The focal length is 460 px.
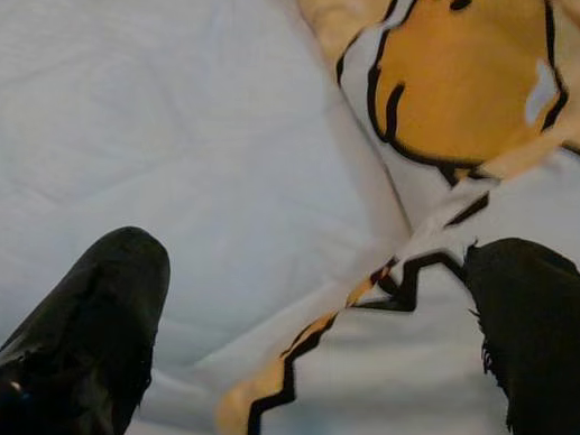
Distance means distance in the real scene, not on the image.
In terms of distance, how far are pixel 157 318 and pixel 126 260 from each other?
1.4cm

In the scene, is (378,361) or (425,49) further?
(425,49)

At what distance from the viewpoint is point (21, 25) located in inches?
13.75

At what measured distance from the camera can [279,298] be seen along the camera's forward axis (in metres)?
0.228

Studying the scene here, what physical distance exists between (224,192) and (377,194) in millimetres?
84

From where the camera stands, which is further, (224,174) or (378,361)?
(224,174)

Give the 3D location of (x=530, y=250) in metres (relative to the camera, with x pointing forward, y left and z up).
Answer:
(0.092, -0.048, -0.007)

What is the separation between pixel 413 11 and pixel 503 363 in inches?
8.67

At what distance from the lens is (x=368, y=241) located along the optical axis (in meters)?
0.235

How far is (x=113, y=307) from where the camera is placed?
0.238ft

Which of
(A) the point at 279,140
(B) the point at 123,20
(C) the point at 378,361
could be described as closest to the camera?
(C) the point at 378,361

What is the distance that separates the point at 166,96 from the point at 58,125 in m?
0.071

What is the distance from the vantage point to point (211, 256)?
0.241 metres

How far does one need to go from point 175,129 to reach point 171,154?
2.0 centimetres

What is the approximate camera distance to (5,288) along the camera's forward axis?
25.0cm

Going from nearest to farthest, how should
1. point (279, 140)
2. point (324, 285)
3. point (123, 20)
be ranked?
point (324, 285)
point (279, 140)
point (123, 20)

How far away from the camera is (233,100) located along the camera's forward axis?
0.295 m

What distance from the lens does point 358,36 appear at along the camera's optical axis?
28.0 cm

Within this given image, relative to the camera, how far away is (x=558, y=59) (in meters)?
0.261

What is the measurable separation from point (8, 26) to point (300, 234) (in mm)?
294

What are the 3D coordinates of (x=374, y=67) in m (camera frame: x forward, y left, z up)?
(0.253, -0.046, 0.083)

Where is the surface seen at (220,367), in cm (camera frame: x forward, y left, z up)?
(23.0, 3.5, -7.5)

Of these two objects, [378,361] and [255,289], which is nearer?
[378,361]
